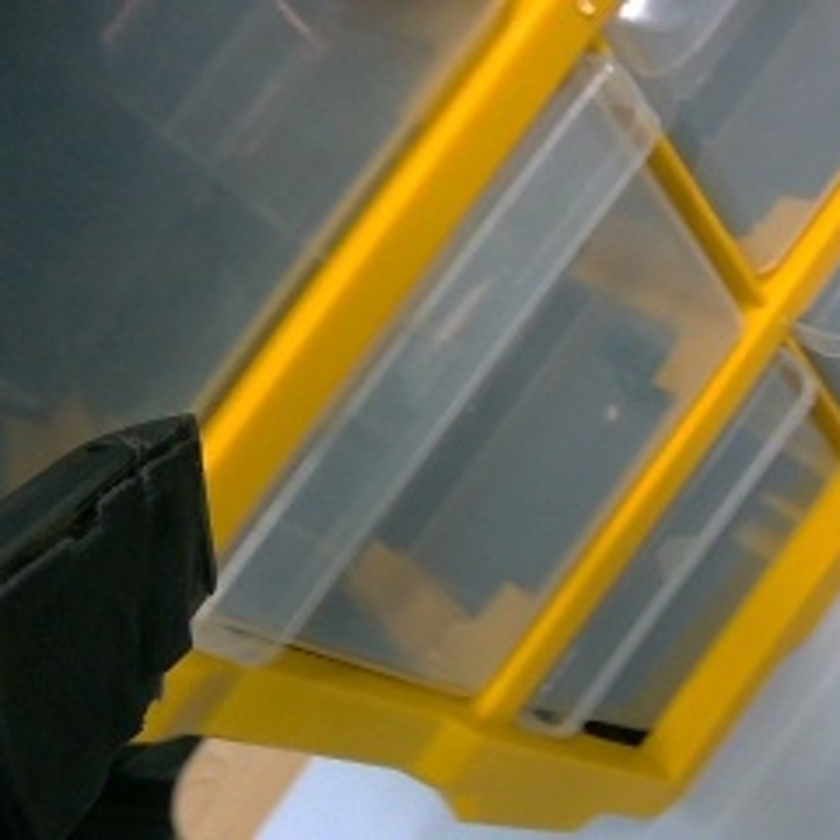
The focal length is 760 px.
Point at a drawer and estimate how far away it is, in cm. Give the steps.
Location: (558, 341)
Edge pixels: (328, 653), (663, 196)
Span in pixels = sqrt((663 - 328)^2 + (653 - 196)^2) = 567 px
True span ≈ 11.1 cm
Depth = focal length * true span / span in pixels = 760 * 11.1 / 567 = 14.9 cm
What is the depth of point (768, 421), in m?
0.195
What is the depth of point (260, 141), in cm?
10.5
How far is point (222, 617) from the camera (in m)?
0.120
